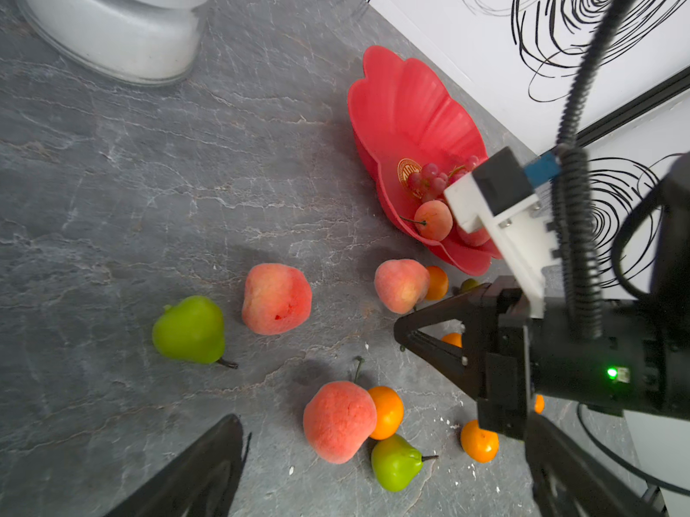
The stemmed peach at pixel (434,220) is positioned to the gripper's right.
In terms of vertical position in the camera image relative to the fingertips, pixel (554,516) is further down.
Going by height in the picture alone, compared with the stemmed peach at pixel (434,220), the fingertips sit lower.
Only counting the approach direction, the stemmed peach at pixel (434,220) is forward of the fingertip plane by 22.8 cm.
